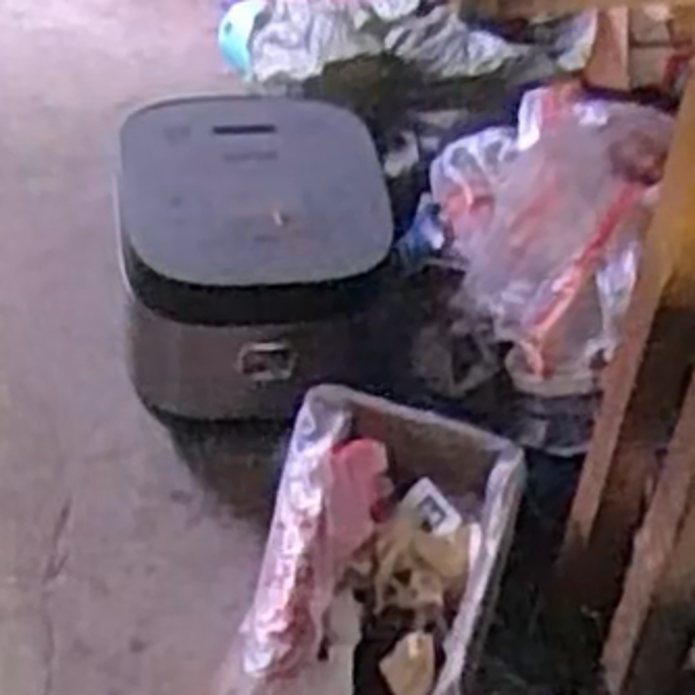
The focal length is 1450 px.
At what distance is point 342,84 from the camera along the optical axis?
1.515 meters

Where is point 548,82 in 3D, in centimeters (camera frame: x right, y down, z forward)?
(20.4, -27.1, 147.7)

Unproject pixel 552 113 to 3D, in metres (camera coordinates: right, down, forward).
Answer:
(0.197, -0.226, 1.401)

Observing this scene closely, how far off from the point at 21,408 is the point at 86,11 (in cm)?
75.9

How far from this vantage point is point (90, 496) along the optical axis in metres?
1.337

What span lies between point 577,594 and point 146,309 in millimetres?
448

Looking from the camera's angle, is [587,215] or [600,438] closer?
[600,438]

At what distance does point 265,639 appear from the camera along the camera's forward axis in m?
1.069

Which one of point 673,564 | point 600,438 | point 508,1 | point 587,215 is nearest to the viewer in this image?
point 508,1

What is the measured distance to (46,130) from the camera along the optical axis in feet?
5.817

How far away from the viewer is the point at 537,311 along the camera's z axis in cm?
130.6

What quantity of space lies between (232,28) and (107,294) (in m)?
0.460

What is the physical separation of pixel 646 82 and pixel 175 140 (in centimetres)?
55.4

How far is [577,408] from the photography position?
129.8cm

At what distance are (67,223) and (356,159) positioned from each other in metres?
0.461

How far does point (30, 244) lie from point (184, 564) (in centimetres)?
41.8

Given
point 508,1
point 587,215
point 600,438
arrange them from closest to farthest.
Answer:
point 508,1 → point 600,438 → point 587,215

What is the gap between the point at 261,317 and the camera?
50.69 inches

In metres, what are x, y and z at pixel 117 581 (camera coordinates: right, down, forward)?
(-0.205, 0.208, 1.296)

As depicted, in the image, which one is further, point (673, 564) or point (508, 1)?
point (673, 564)

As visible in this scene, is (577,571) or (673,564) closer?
(673,564)

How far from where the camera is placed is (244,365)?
4.344 ft

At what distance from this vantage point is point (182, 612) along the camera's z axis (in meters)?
1.280
